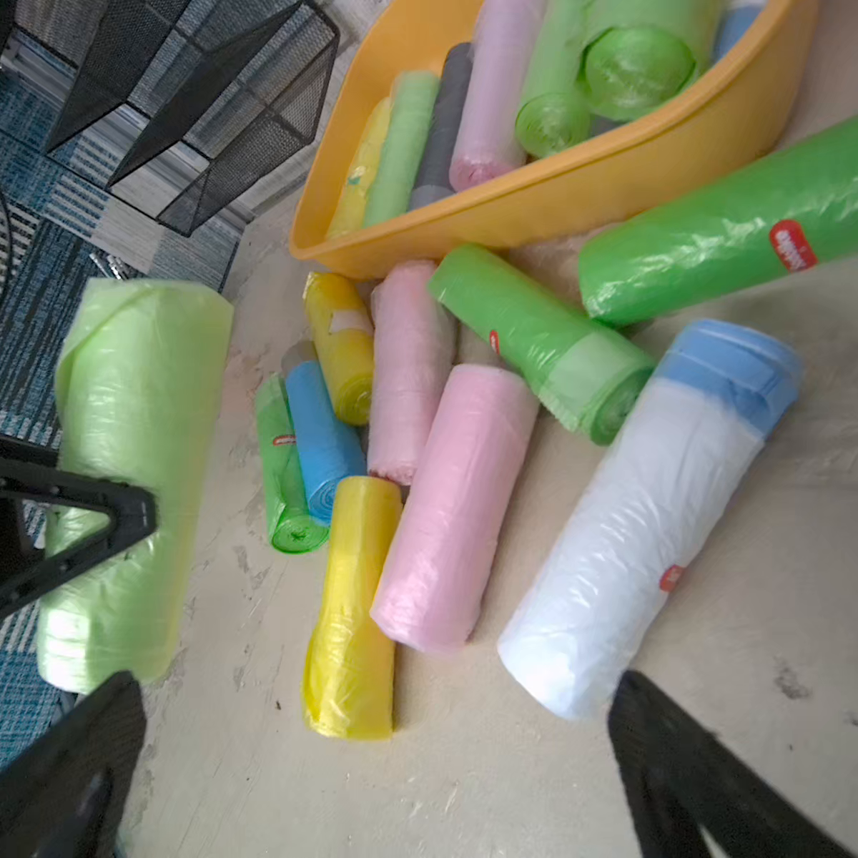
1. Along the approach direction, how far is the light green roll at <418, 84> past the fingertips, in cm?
About 39.8 cm
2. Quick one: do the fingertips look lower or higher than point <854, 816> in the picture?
Higher
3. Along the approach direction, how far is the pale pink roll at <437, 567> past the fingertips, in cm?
About 11.8 cm
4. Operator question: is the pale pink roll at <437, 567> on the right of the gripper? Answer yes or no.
Yes
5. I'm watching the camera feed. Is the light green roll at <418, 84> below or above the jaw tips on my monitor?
Above
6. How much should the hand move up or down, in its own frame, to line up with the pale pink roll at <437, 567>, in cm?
7.3 cm down
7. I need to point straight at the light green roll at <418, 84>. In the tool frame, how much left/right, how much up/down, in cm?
3.2 cm right / 14.4 cm up
